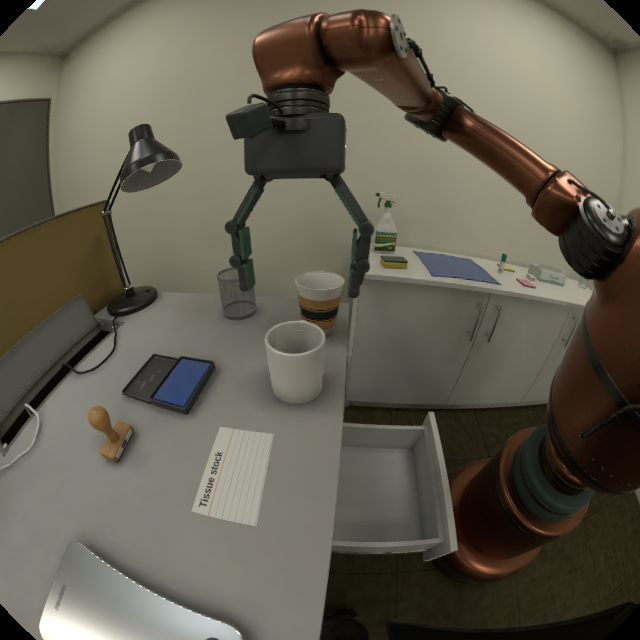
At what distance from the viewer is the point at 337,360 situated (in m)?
0.445

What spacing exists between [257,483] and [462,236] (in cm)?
138.4

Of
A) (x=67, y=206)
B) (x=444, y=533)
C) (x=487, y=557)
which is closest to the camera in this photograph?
(x=444, y=533)

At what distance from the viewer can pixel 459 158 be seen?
963 millimetres

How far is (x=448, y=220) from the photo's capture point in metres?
1.138

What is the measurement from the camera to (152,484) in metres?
0.221

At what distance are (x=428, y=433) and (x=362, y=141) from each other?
48.27 inches

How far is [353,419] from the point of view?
3.945 feet

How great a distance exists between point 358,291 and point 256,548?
0.297 m

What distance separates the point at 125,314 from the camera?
1.801ft

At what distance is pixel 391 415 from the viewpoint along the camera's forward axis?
121.9 cm

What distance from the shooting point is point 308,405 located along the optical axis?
1.169 feet

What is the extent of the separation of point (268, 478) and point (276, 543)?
8.1 cm

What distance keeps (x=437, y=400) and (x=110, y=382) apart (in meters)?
1.302

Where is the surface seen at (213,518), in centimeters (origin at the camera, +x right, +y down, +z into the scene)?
(-11.5, 21.4, 20.3)

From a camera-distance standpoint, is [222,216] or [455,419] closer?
[455,419]

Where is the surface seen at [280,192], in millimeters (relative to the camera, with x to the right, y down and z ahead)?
(-198, -640, 1175)

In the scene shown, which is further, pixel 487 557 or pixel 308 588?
pixel 487 557

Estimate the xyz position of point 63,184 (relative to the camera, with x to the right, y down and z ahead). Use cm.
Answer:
(-212.2, -112.1, 114.5)

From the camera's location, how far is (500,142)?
269mm

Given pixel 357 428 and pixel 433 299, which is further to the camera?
pixel 433 299

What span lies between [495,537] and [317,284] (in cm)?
83.0

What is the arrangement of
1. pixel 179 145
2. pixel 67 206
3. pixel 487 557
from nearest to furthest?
1. pixel 487 557
2. pixel 179 145
3. pixel 67 206
